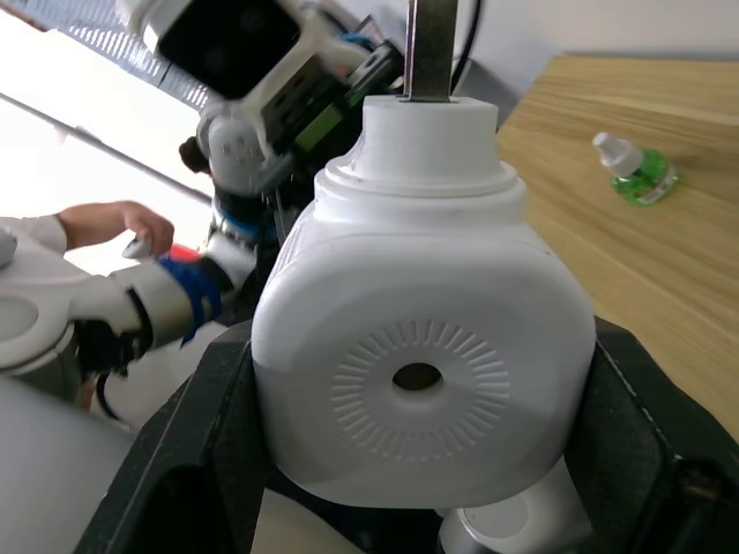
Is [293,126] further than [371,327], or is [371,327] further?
[293,126]

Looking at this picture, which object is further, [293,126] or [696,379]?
[696,379]

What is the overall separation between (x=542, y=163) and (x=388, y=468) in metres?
0.527

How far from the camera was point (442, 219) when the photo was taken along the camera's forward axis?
67mm

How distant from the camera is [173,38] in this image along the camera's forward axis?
149 mm

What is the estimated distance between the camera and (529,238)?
0.230ft

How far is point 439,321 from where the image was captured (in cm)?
6.9

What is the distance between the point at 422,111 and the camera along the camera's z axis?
0.065 m

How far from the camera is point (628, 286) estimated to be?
14.72 inches

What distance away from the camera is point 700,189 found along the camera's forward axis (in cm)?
35.1

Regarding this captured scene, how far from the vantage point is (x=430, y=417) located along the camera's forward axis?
7.9 cm

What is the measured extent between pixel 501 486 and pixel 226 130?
0.684ft

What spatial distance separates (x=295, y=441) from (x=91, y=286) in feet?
0.911

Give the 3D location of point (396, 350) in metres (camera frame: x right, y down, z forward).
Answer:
(0.004, 0.012, 0.072)

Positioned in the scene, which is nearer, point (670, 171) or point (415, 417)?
point (415, 417)

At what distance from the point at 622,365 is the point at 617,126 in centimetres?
46.8

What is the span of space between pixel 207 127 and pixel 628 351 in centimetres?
24.4

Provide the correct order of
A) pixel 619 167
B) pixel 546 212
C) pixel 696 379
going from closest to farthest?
pixel 696 379, pixel 619 167, pixel 546 212

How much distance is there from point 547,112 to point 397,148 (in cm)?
57.9

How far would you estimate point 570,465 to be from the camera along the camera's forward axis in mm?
84

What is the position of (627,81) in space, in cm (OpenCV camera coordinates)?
(26.8, -20.3, 46.3)

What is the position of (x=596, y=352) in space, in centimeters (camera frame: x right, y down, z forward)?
(3.8, 1.3, 7.6)

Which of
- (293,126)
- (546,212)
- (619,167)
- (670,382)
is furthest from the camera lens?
(546,212)
